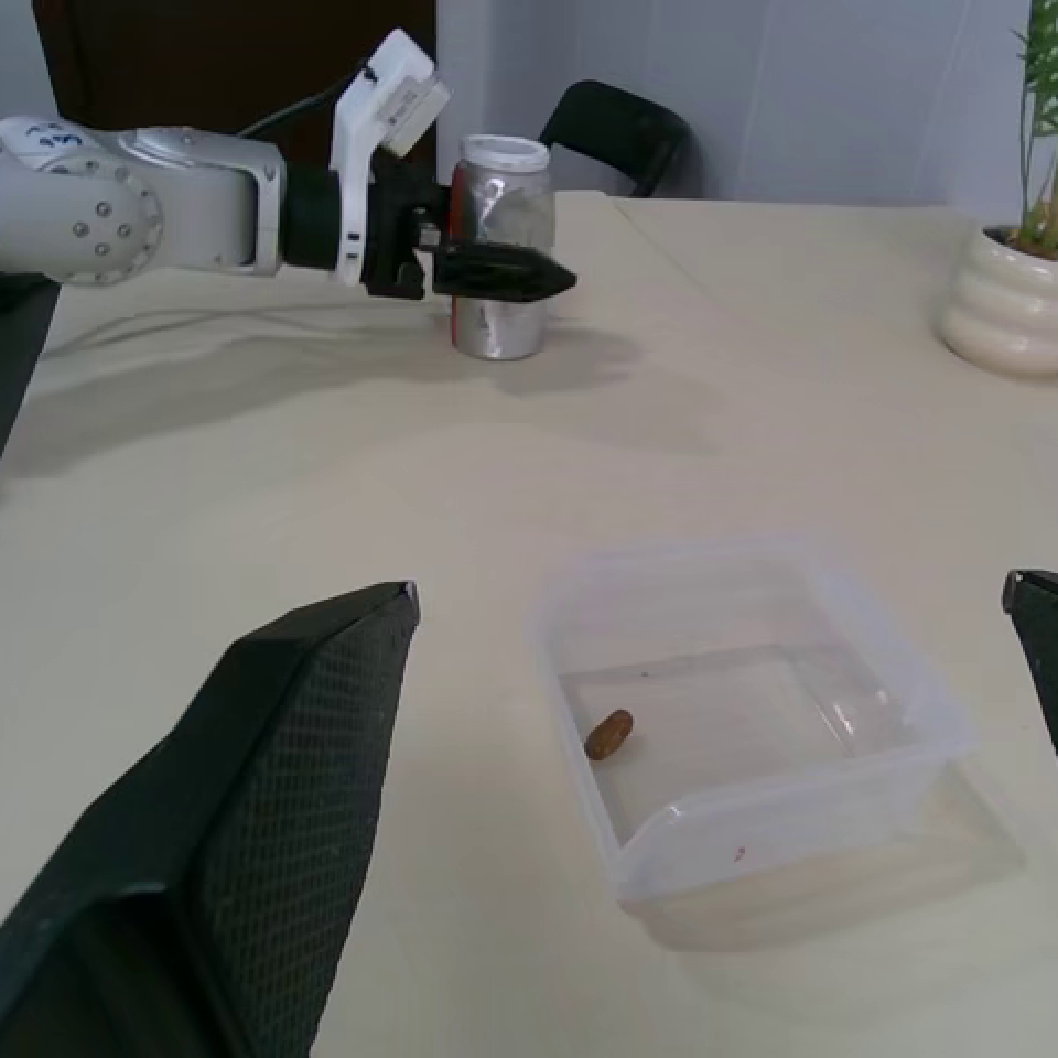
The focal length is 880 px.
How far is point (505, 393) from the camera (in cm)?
46.2
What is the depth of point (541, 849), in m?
0.24
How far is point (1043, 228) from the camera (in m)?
0.59
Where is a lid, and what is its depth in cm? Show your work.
Location: (494, 153)
Edge pixels: (463, 150), (550, 157)
Size in pixels = sqrt((550 - 463)^2 + (157 - 150)^2) = 87 px
Physical size: about 4.4 cm
Distance = focal length * physical size / size in pixels = 880 * 4.4 / 87 = 44.5 cm
